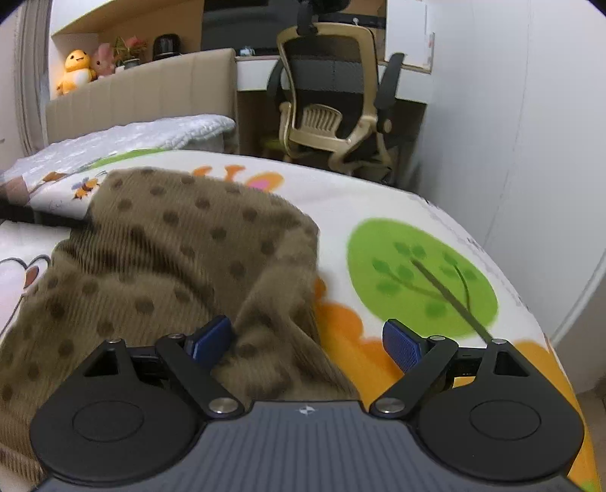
Q1. whether the beige office chair near (333, 95) is farther from the viewer than point (253, 173)
(yes/no)
A1. yes

Q2. I need to know if the white cartoon blanket near (379, 197) is closer than 0.2 meters to the camera. (yes/no)
A2. no

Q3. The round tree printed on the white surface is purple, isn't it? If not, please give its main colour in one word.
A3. Green

Q4. At what distance from the camera does point (136, 115) appear, in m?
A4. 1.142 meters

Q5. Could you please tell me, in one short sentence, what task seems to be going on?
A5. A brown spotted cloth seems to be being handled, perhaps to fold it.

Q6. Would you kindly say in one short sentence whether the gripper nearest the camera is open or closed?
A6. The gripper is open.

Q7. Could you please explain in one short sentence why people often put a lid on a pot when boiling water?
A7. A lid keeps heat in, so the water boils faster.

